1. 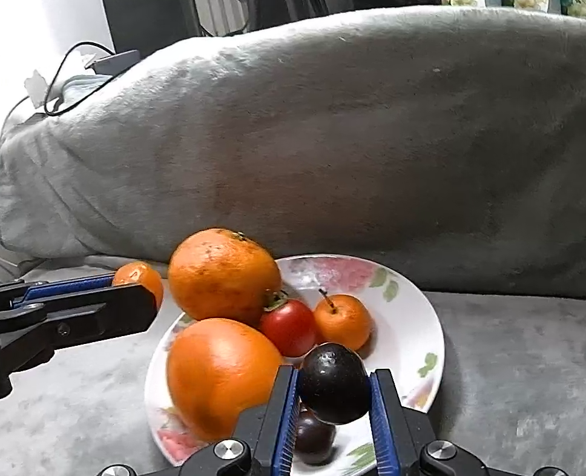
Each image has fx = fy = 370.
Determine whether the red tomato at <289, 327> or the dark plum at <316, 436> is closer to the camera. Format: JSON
{"value": "dark plum"}
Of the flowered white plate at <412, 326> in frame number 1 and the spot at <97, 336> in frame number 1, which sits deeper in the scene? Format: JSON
{"value": "flowered white plate at <412, 326> in frame number 1"}
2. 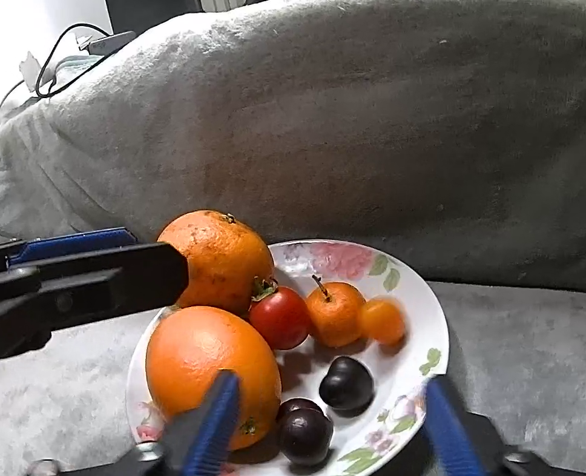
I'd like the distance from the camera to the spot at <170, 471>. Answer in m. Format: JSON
{"value_m": 0.065}
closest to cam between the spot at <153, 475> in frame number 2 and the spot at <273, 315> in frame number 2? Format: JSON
{"value": "spot at <153, 475> in frame number 2"}
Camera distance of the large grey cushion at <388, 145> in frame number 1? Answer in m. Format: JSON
{"value_m": 0.215}
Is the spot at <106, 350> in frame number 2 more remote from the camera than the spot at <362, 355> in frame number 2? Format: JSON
{"value": true}
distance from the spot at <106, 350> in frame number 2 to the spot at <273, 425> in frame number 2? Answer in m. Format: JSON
{"value_m": 0.173}
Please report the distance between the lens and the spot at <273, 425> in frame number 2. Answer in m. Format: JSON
{"value_m": 0.156}
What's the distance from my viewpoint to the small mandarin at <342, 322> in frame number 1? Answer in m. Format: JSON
{"value_m": 0.213}
